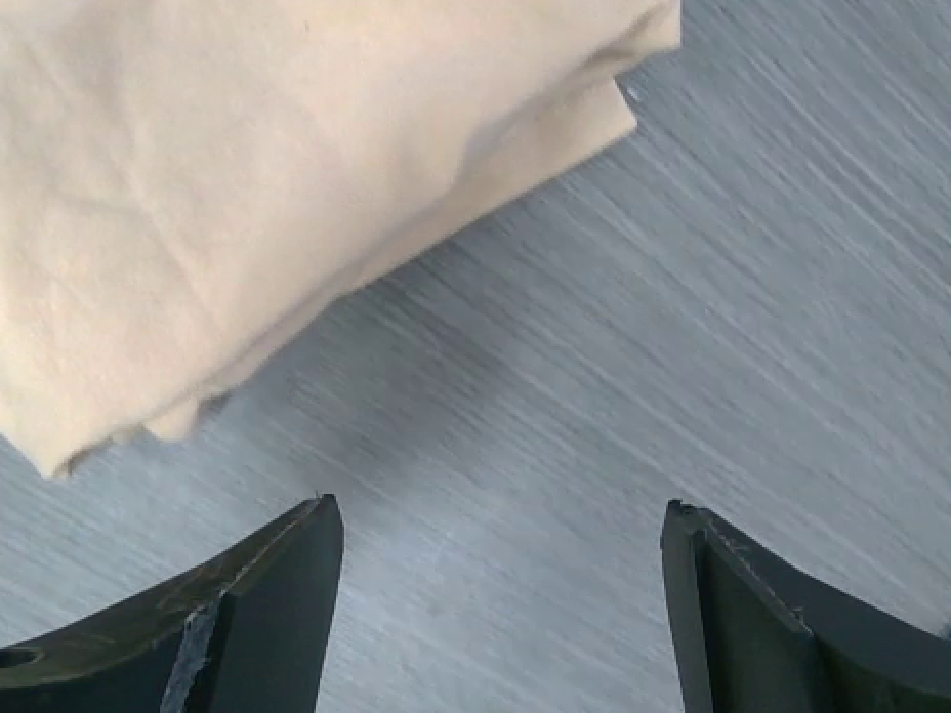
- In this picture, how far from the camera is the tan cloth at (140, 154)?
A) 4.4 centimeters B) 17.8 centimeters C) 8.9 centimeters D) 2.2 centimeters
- B
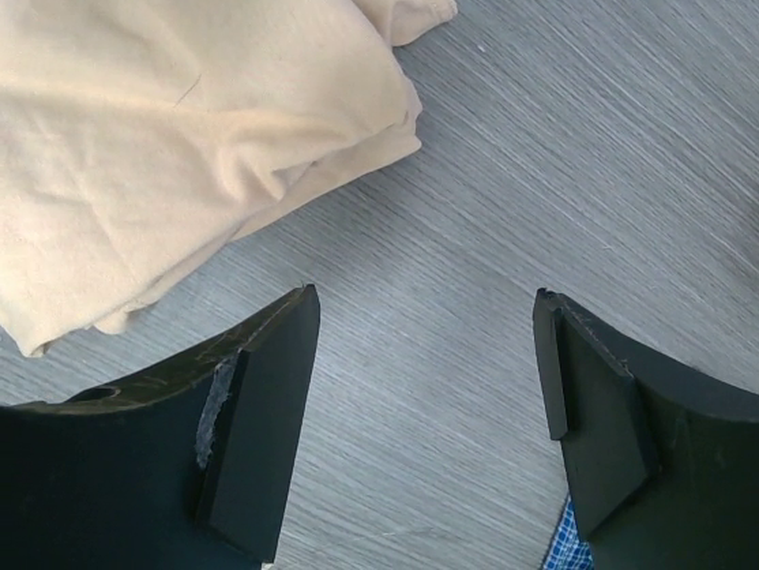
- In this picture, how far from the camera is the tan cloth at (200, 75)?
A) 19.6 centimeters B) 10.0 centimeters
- A
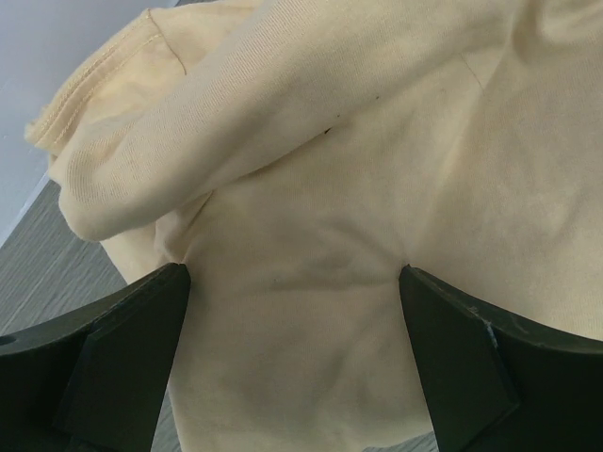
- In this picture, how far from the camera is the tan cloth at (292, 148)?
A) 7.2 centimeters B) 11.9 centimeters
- B
